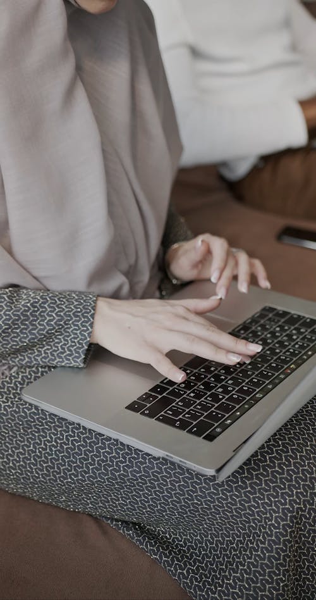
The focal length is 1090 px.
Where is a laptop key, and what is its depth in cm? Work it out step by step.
Position in the image: (174, 422)
Edges: (157, 418), (191, 425)
Span in the image = sqrt((191 - 157)**2 + (425 - 418)**2) = 35 px
Actual span ~ 3.3 cm
Depth = focal length * actual span / span in the image = 1090 * 3.3 / 35 = 102.8 cm
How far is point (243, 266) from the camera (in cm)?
126.4
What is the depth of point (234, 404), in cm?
105.6
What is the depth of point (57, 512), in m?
1.17
